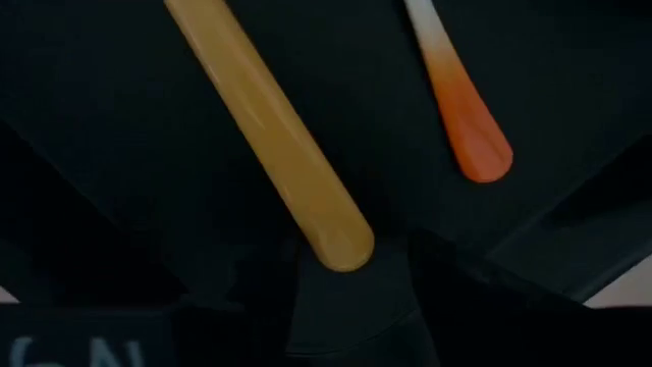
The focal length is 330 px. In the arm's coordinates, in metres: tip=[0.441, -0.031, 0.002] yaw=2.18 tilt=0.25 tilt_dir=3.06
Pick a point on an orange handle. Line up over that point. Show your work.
Orange handle: pixel (327, 214)
Going straight down, the gripper lands at: (358, 244)
Offset right in the picture: about -0.012 m
Offset up in the picture: about 0.014 m
Picture right, in the arm's axes = (cos(yaw), sin(yaw)) = (cos(2.18), sin(2.18)) = (-0.572, 0.820)
Picture up, in the arm's axes = (-sin(yaw), cos(yaw)) = (-0.820, -0.572)
Move = offset right * picture right + offset up * picture up = -0.012 * (-0.572, 0.820) + 0.014 * (-0.820, -0.572) = (-0.005, -0.018) m
Goal = tip + move = (0.441, -0.031) + (-0.005, -0.018) = (0.436, -0.049) m
Distance to move = sqrt((-0.005)^2 + (-0.018)^2) = 0.019 m
Lined up before the move (within 0.02 m)? 0.019 < 0.02, so yes
